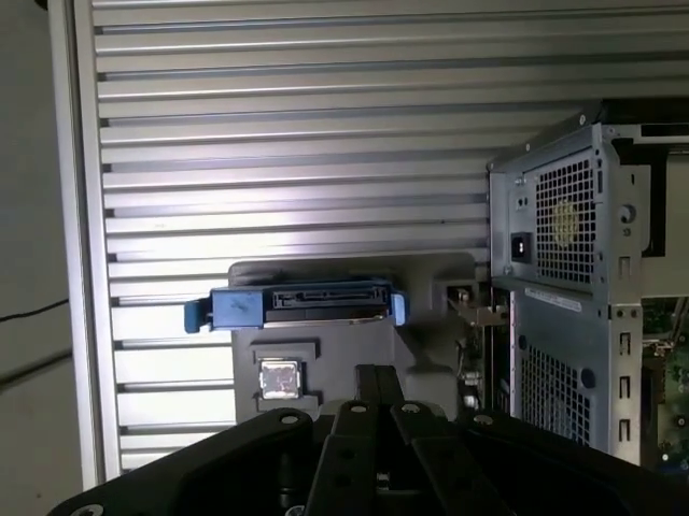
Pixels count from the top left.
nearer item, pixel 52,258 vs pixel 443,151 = Pixel 443,151
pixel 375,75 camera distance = 36.9 cm
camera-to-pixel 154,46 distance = 36.7 cm
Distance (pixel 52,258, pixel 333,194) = 111.9 cm
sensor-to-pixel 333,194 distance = 37.5 cm
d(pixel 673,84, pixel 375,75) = 26.3 cm
